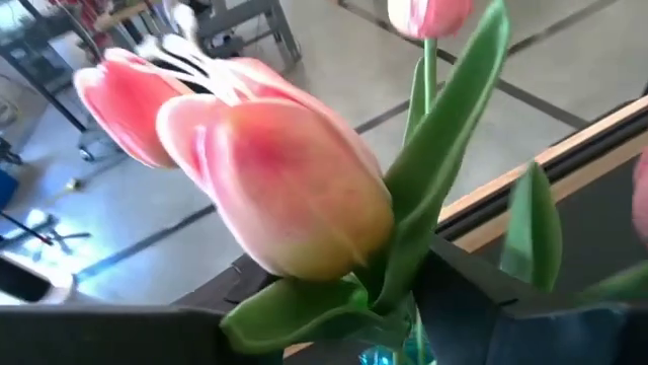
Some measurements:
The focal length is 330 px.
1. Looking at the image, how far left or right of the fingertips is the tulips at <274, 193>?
0.020 meters to the left.
